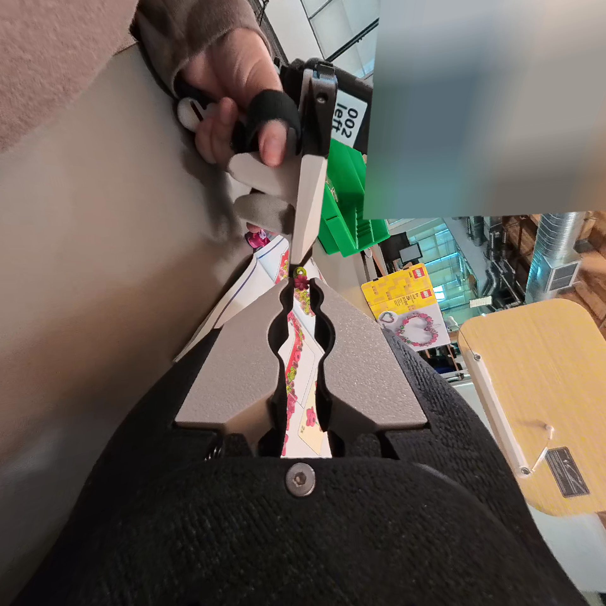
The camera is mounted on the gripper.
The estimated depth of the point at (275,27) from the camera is 408 centimeters.
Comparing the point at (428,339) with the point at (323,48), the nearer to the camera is the point at (428,339).
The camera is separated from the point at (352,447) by 6 centimeters.
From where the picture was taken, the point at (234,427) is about 6 centimeters away.
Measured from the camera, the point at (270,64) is 17 centimeters away.
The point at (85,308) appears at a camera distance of 10 centimeters.
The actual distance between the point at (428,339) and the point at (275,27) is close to 572 centimeters.
